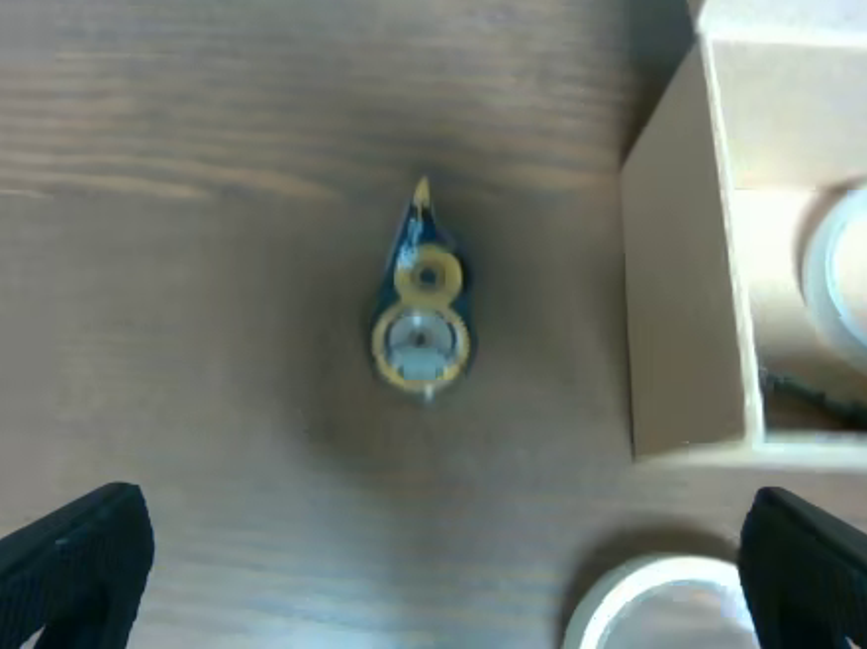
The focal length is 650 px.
Measured left/right from the fingertips, the box at pixel <864, 72> sits 15.1 cm right.
On the wrist cam picture, the box at pixel <864, 72> is away from where the fingers aim, vertically, by 4.3 cm up.
